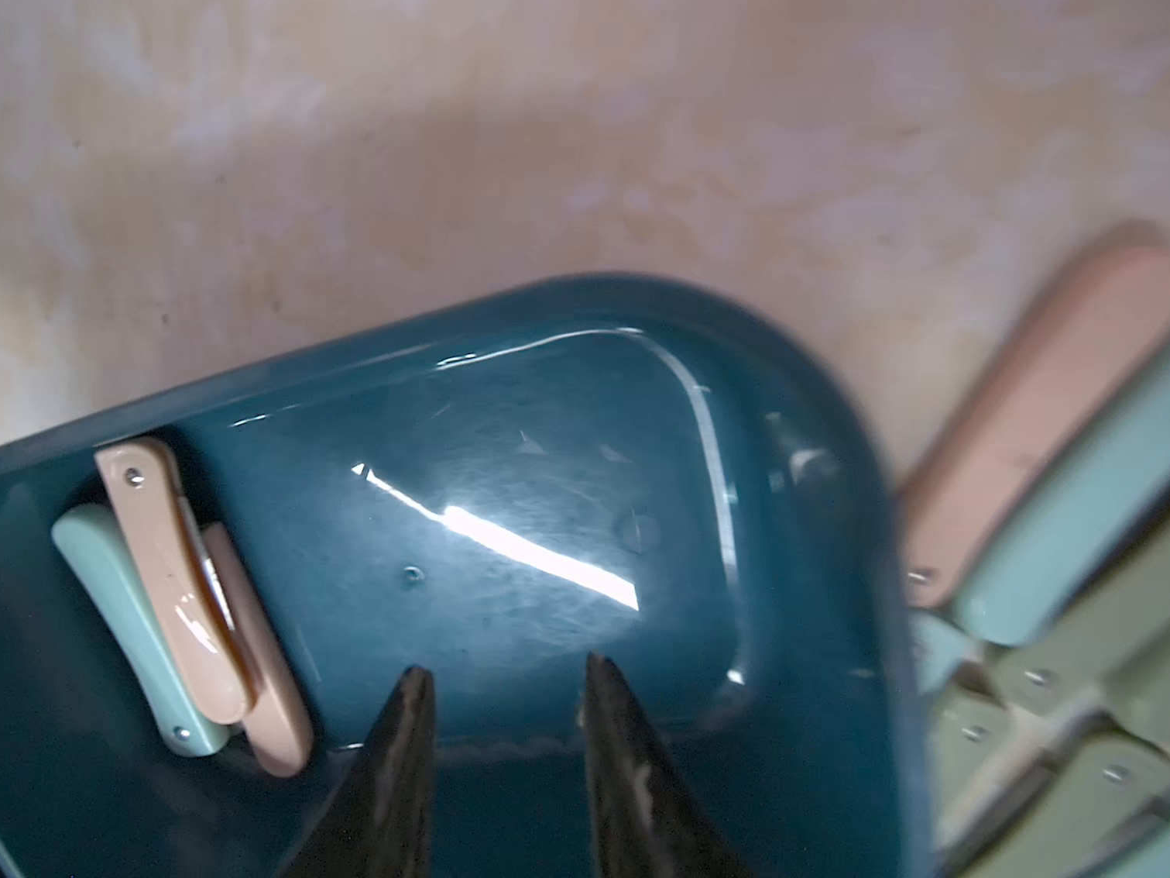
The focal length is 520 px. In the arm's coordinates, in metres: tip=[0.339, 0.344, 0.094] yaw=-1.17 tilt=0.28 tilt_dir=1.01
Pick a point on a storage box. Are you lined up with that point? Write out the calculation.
Storage box: at (488, 471)
Spot straight below the gripper: (554, 519)
Error right in the picture ≈ -0.021 m
Error up in the picture ≈ 0.014 m
Picture right, in the arm's axes = (cos(yaw), sin(yaw)) = (cos(-1.17), sin(-1.17)) = (0.390, -0.921)
Picture up, in the arm's axes = (-sin(yaw), cos(yaw)) = (0.921, 0.390)
Move = error right × picture right + error up × picture up = -0.021 × (0.390, -0.921) + 0.014 × (0.921, 0.390) = (0.005, 0.025) m
Target = tip + move = (0.339, 0.344) + (0.005, 0.025) = (0.344, 0.369) m
Length of the move = √(0.005² + 0.025²) = 0.025 m
Lined up (within 0.02 m)? 0.025 ≥ 0.02, so no
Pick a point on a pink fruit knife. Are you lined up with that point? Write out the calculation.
Pink fruit knife: at (167, 576)
Spot straight below the gripper: (554, 519)
Error right in the picture ≈ -0.123 m
Error up in the picture ≈ -0.018 m
Picture right, in the arm's axes = (cos(yaw), sin(yaw)) = (cos(-1.17), sin(-1.17)) = (0.390, -0.921)
Picture up, in the arm's axes = (-sin(yaw), cos(yaw)) = (0.921, 0.390)
Move = error right × picture right + error up × picture up = -0.123 × (0.390, -0.921) + (-0.018) × (0.921, 0.390) = (-0.065, 0.106) m
Target = tip + move = (0.339, 0.344) + (-0.065, 0.106) = (0.274, 0.450) m
Length of the move = √((-0.065)² + 0.106²) = 0.124 m
Lined up (within 0.02 m)? 0.124 ≥ 0.02, so no
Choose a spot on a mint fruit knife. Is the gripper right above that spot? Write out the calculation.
Mint fruit knife: at (126, 616)
Spot straight below the gripper: (554, 519)
Error right in the picture ≈ -0.141 m
Error up in the picture ≈ -0.034 m
Picture right, in the arm's axes = (cos(yaw), sin(yaw)) = (cos(-1.17), sin(-1.17)) = (0.390, -0.921)
Picture up, in the arm's axes = (-sin(yaw), cos(yaw)) = (0.921, 0.390)
Move = error right × picture right + error up × picture up = -0.141 × (0.390, -0.921) + (-0.034) × (0.921, 0.390) = (-0.086, 0.117) m
Target = tip + move = (0.339, 0.344) + (-0.086, 0.117) = (0.253, 0.461) m
Length of the move = √((-0.086)² + 0.117²) = 0.145 m
Lined up (within 0.02 m)? 0.145 ≥ 0.02, so no
